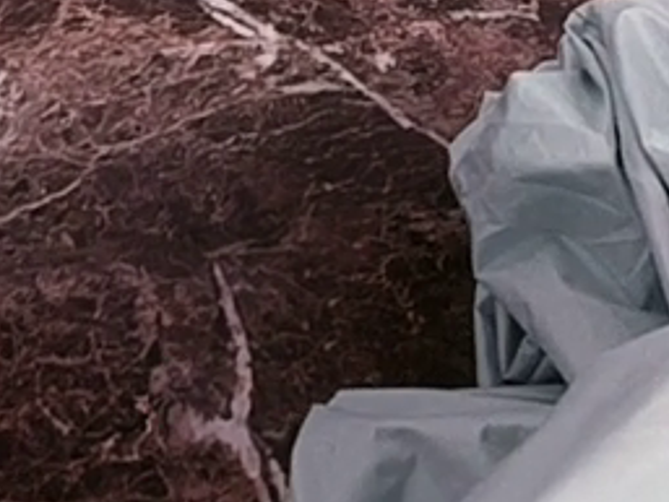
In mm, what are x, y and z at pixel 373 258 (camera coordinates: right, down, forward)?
(11, 2, 259)

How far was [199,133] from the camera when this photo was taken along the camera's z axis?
0.841ft

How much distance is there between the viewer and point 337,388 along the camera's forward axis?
0.23 m

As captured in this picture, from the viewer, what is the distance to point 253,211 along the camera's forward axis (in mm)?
251

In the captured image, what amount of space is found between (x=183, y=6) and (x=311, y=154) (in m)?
0.07

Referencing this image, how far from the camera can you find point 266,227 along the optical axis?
0.25 meters

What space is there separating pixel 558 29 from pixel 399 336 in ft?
0.52

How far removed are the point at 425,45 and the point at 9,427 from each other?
0.622ft

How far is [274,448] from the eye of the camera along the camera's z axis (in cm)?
22.2

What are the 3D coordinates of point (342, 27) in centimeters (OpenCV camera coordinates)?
(0.2, -7.5, 29.5)

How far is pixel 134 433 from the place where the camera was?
21.1 cm

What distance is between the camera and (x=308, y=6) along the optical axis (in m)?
0.29

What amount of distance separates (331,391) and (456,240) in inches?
2.65

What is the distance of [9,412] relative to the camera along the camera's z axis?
20.2 cm

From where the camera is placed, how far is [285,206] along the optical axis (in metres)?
0.26

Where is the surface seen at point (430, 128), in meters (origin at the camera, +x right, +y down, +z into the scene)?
(0.031, -0.040, 0.289)

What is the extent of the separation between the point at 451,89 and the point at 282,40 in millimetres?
61
